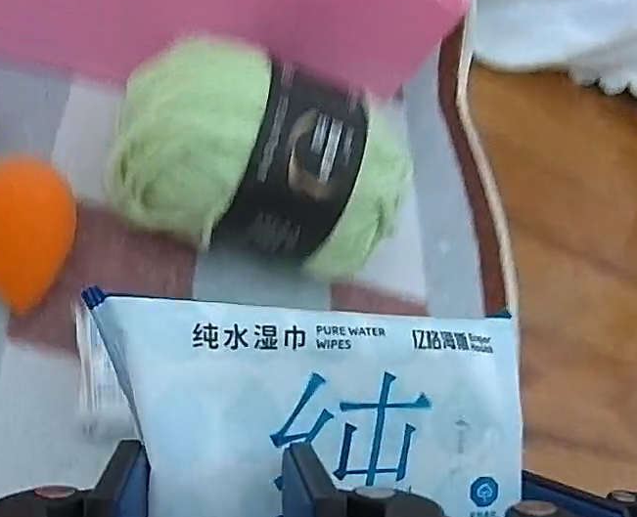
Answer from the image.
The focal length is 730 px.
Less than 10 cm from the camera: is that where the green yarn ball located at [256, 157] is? No.
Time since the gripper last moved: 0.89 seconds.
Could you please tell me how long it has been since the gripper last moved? It has been 0.89 seconds since the gripper last moved.
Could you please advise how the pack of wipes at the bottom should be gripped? Gently, without squeezing it hard
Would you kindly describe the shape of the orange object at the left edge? It is shaped like a teardrop, rounded at the top and pointed at the bottom.
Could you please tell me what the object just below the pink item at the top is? A ball of green yarn
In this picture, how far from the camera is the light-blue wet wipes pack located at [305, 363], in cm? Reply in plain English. Looks like 16.1 cm.
